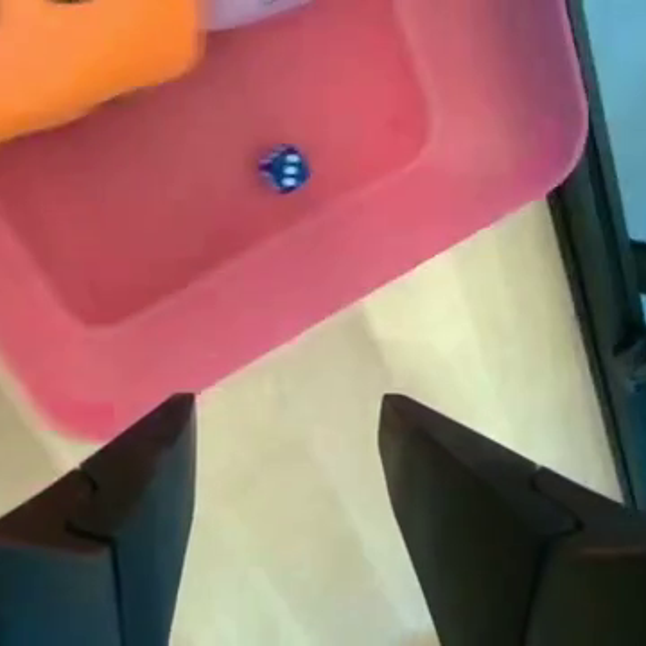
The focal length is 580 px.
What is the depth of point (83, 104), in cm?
13.8
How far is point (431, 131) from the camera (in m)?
0.233
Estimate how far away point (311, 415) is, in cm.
27.6
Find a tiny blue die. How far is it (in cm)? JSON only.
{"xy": [280, 171], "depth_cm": 22.2}
